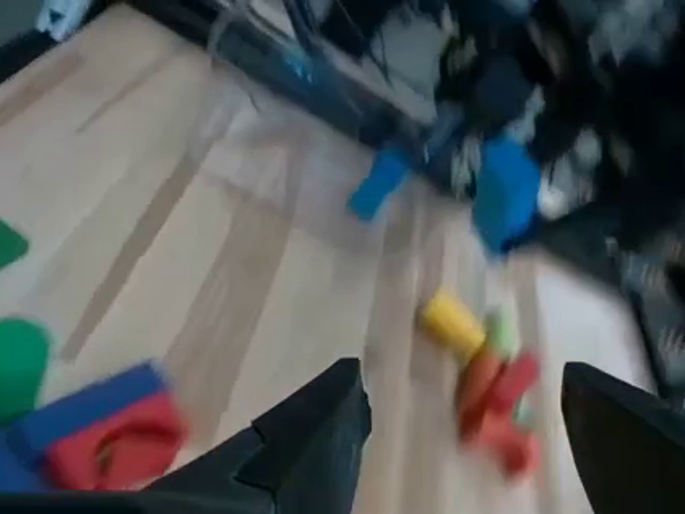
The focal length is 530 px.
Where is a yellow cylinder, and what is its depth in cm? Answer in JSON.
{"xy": [452, 323], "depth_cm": 48.3}
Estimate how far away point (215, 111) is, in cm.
49.9
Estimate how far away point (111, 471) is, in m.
0.255
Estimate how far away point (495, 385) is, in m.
0.436
